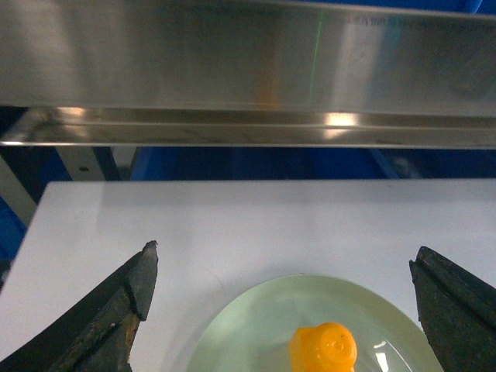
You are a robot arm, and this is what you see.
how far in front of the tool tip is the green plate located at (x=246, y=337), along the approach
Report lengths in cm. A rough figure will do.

6 centimetres

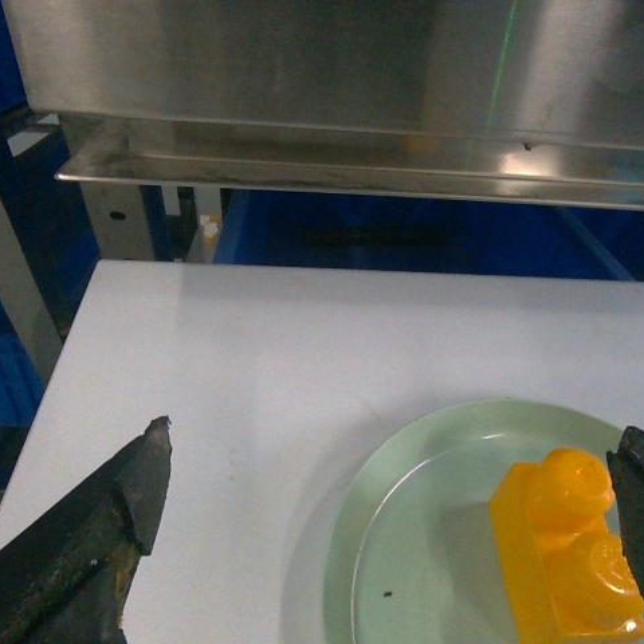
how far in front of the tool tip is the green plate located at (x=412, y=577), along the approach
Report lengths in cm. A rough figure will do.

6 centimetres

